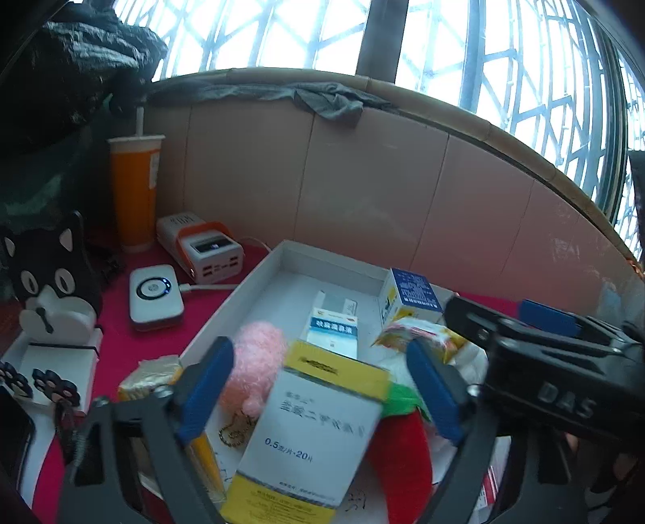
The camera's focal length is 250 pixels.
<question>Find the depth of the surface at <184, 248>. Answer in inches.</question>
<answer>10.5 in</answer>
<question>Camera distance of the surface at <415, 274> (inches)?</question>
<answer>11.7 in</answer>
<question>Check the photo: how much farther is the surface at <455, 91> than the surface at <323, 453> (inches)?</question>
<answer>11.8 in</answer>
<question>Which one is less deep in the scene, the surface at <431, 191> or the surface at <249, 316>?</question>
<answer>the surface at <249, 316></answer>
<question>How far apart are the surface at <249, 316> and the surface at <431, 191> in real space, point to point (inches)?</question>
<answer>12.1 in</answer>
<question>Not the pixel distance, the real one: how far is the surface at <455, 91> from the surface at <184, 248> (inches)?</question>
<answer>24.8 in</answer>
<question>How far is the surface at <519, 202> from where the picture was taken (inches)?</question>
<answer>12.7 in</answer>
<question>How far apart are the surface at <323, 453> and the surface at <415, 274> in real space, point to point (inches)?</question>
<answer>9.8 in</answer>
